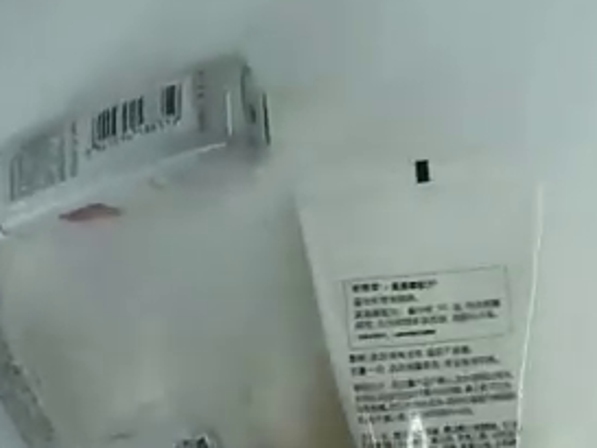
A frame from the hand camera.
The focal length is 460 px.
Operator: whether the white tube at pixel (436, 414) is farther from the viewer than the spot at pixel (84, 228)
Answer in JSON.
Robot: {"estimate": false}
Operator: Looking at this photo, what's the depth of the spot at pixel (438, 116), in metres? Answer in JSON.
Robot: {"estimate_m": 0.120}
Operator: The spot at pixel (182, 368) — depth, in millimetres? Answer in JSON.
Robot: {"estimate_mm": 129}
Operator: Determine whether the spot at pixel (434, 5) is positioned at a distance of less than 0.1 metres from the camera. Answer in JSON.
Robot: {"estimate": false}
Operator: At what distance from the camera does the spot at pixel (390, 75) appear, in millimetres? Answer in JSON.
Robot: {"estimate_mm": 124}
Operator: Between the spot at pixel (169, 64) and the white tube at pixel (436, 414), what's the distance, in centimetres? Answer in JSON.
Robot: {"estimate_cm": 12.6}
